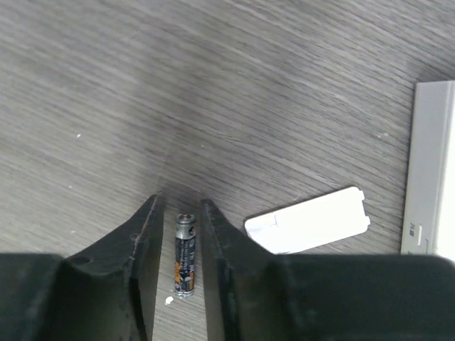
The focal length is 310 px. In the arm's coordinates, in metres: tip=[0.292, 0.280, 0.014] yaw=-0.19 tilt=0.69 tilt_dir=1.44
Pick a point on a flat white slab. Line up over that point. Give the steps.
Flat white slab: at (450, 174)
Spot straight below the gripper: (180, 202)
Gap right in the image ~ 0.108 m
Gap up in the image ~ 0.020 m
Image right, in the arm's axes = (cos(yaw), sin(yaw)) = (cos(-0.19), sin(-0.19)) = (0.982, -0.189)
Image up, in the arm's axes = (-sin(yaw), cos(yaw)) = (0.189, 0.982)
Move = gap right * image right + gap up * image up = 0.108 * (0.982, -0.189) + 0.020 * (0.189, 0.982) = (0.110, -0.001) m
New position = tip + move = (0.292, 0.280) + (0.110, -0.001) = (0.402, 0.279) m
Distance to move = sqrt(0.110**2 + (-0.001)**2) = 0.110 m
Lined up before moving (within 0.02 m)? 0.110 >= 0.02, so no
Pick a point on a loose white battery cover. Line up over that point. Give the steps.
Loose white battery cover: at (306, 221)
Spot straight below the gripper: (180, 202)
Gap right in the image ~ 0.061 m
Gap up in the image ~ -0.009 m
Image right, in the arm's axes = (cos(yaw), sin(yaw)) = (cos(-0.19), sin(-0.19)) = (0.982, -0.189)
Image up, in the arm's axes = (-sin(yaw), cos(yaw)) = (0.189, 0.982)
Move = gap right * image right + gap up * image up = 0.061 * (0.982, -0.189) + (-0.009) * (0.189, 0.982) = (0.058, -0.020) m
New position = tip + move = (0.292, 0.280) + (0.058, -0.020) = (0.350, 0.260) m
Distance to move = sqrt(0.058**2 + (-0.020)**2) = 0.061 m
Lined up before moving (within 0.02 m)? 0.061 >= 0.02, so no
